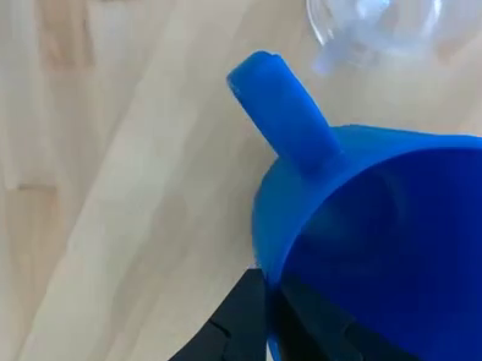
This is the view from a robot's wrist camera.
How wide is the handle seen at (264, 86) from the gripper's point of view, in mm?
15 millimeters
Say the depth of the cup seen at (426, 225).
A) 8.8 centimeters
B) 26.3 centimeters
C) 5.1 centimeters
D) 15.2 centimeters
D) 15.2 centimeters
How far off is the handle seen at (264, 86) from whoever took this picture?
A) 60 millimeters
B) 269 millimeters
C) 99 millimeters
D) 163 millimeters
C) 99 millimeters
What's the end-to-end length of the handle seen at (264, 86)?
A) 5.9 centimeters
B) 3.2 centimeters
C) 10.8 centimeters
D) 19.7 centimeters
B) 3.2 centimeters
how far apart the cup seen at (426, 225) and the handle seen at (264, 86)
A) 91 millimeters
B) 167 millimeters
A) 91 millimeters
